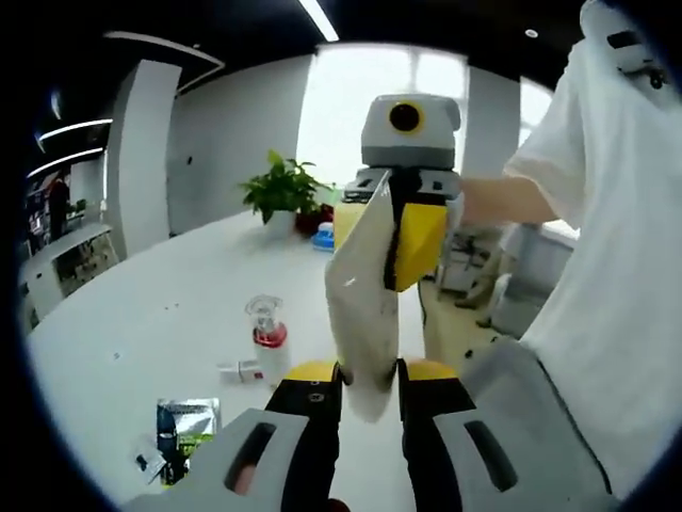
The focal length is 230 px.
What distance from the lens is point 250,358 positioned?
1.113 feet

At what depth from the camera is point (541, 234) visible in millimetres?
1121

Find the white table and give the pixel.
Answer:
(159, 321)

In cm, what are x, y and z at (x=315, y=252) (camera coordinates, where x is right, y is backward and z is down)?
(-17.6, -84.5, -4.0)

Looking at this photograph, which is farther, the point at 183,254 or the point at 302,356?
the point at 183,254

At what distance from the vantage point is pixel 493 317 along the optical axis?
111.1 cm

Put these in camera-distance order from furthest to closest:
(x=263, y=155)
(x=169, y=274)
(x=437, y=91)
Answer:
(x=263, y=155), (x=437, y=91), (x=169, y=274)

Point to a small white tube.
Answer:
(240, 371)

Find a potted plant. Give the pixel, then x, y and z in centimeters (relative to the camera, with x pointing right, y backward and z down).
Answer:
(280, 190), at (-33.2, -84.2, -29.4)

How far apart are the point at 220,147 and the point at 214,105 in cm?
65.0

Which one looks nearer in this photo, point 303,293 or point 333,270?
point 333,270

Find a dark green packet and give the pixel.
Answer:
(184, 424)

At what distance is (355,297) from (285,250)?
809 millimetres

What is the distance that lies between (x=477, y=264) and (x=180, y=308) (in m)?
2.115

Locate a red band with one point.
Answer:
(272,339)

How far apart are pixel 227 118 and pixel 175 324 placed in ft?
8.791

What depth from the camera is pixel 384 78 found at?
1.664 m

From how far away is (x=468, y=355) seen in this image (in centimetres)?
133.4

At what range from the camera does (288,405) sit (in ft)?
0.226

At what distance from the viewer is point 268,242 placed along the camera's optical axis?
35.07 inches

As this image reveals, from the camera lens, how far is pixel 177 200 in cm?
229.7

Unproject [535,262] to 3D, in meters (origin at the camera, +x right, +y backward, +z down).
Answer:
(1.156, -1.182, 0.001)
